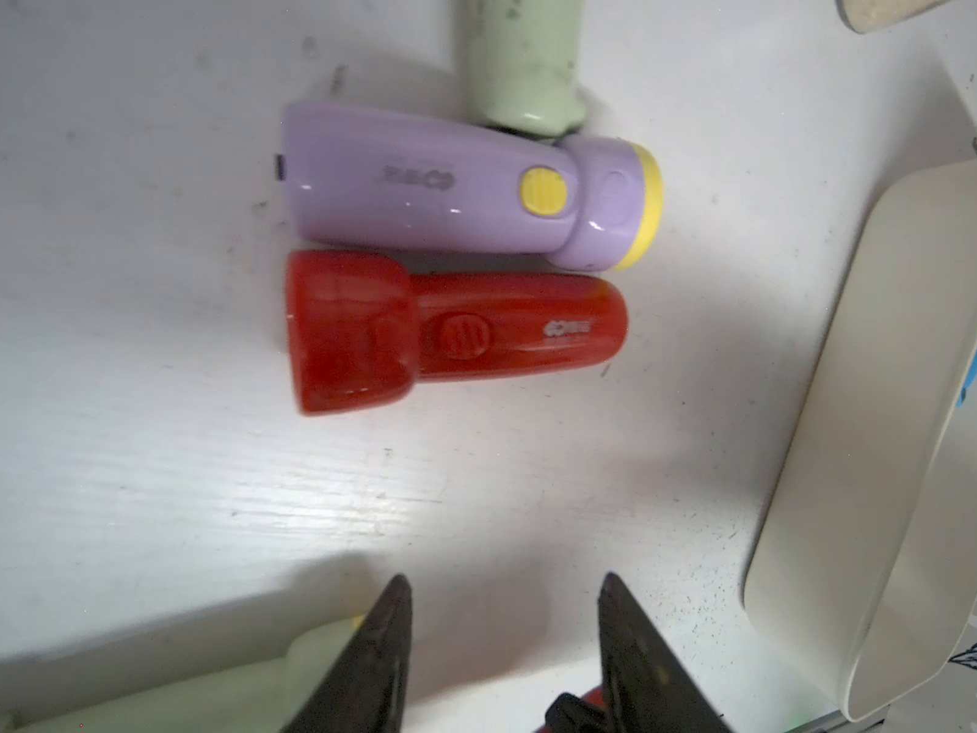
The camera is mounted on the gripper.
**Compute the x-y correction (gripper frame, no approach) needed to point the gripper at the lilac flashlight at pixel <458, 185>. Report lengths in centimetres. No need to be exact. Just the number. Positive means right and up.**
(-1, 8)

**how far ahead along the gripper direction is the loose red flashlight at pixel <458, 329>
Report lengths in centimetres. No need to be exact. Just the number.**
5

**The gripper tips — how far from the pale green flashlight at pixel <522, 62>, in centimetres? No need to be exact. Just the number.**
14

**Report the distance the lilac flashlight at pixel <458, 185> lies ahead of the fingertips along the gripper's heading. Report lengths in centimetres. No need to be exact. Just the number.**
6

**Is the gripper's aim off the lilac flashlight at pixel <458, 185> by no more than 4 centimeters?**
no

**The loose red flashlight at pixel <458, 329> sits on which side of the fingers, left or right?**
left

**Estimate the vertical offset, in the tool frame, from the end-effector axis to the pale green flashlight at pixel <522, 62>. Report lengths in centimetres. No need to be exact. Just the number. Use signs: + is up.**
11

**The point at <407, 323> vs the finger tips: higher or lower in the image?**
higher

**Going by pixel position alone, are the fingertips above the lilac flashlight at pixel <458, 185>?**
no

